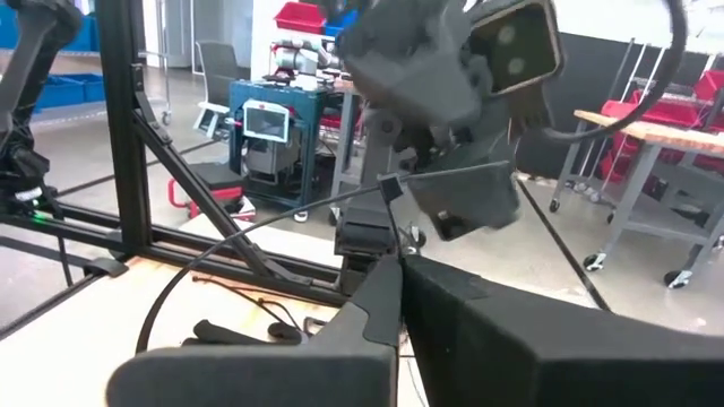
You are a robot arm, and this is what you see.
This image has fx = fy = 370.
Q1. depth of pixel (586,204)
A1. It's 391 centimeters away.

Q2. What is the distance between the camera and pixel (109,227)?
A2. Looks like 65 centimeters.

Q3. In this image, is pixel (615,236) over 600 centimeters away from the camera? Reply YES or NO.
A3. NO.

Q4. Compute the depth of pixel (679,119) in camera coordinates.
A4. 345 centimeters from the camera.

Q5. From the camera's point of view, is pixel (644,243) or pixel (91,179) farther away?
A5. Pixel (644,243).

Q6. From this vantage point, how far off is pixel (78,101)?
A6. Approximately 340 centimeters.

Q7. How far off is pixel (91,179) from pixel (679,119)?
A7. I get 512 centimeters.

